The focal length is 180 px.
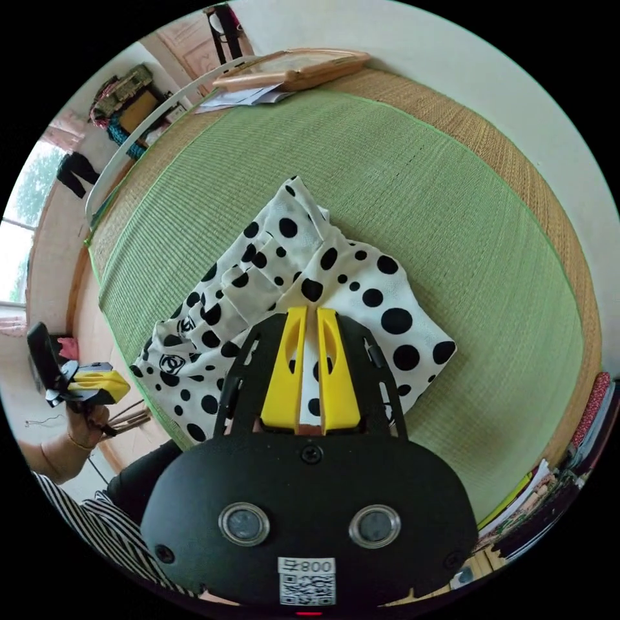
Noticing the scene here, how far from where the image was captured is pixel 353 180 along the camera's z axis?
21.3 cm

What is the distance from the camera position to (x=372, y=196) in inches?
8.24

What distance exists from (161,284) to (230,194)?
19.6 cm

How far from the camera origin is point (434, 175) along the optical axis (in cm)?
19.3

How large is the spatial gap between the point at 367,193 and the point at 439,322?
19.8 cm

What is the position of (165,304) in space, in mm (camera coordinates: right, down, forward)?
(-245, -20, 247)

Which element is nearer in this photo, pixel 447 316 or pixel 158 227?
pixel 447 316

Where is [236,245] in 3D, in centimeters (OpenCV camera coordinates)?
(-9.1, -8.7, 20.2)

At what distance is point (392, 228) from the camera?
0.205m

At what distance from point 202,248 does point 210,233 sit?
2.8cm

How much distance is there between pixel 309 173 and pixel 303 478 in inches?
12.55

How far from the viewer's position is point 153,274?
0.255 metres

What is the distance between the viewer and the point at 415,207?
0.200 m

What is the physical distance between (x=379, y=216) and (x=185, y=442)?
1.503ft

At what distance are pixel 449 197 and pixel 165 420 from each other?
59.6 cm

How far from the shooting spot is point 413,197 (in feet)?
0.656

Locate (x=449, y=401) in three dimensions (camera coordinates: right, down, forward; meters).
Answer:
(0.190, 0.116, 0.188)

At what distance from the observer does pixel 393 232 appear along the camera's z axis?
0.205 meters

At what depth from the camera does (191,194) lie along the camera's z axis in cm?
25.1
